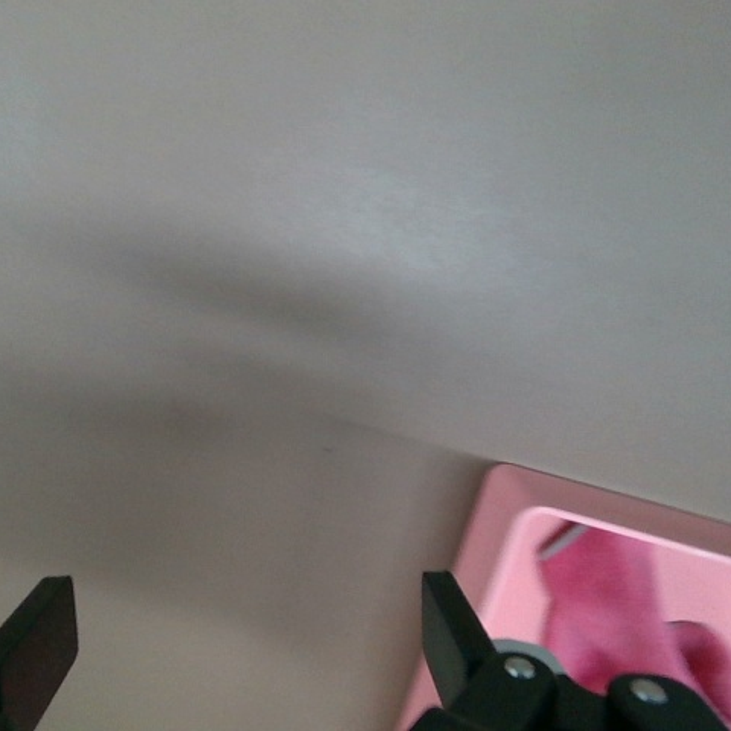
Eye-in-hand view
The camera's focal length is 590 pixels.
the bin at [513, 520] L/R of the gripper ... right
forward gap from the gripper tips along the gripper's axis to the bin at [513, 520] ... 16.4cm
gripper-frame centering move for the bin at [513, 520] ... 13.9cm right, then 4.6cm down
